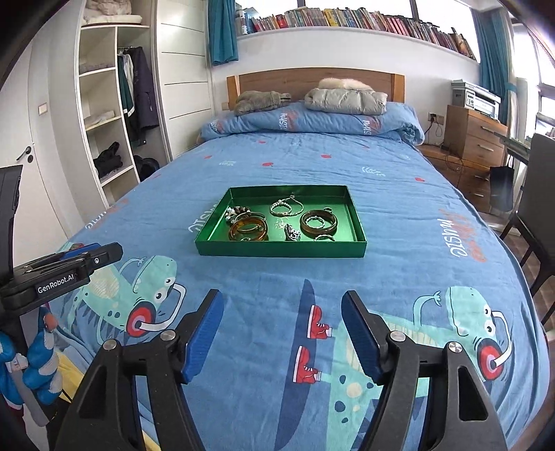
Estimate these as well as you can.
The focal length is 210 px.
camera-to-spot at pixel (303, 200) distance:
20.1 inches
the spot at pixel (153, 286) z distance from camera:
13.0 inches
the spot at pixel (418, 316) vs the spot at pixel (159, 344) closest:
The spot at pixel (159, 344)
